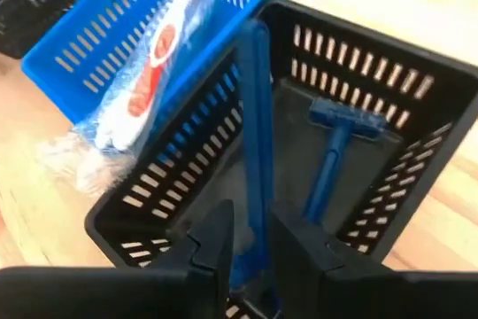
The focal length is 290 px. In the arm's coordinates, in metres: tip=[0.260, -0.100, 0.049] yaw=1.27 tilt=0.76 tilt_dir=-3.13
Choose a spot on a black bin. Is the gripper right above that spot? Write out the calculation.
Black bin: pixel (459, 81)
Spot straight below the gripper: (275, 231)
Gap right in the picture ~ 0.086 m
Gap up in the picture ~ 0.052 m
Picture right, in the arm's axes = (cos(yaw), sin(yaw)) = (cos(1.27), sin(1.27)) = (0.296, 0.955)
Picture up, in the arm's axes = (-sin(yaw), cos(yaw)) = (-0.955, 0.296)
Move = gap right * picture right + gap up * picture up = 0.086 * (0.296, 0.955) + 0.052 * (-0.955, 0.296) = (-0.024, 0.098) m
Goal = tip + move = (0.260, -0.100) + (-0.024, 0.098) = (0.236, -0.002) m
Length of the move = sqrt((-0.024)**2 + 0.098**2) = 0.101 m
Lined up (within 0.02 m)? 0.101 >= 0.02, so no
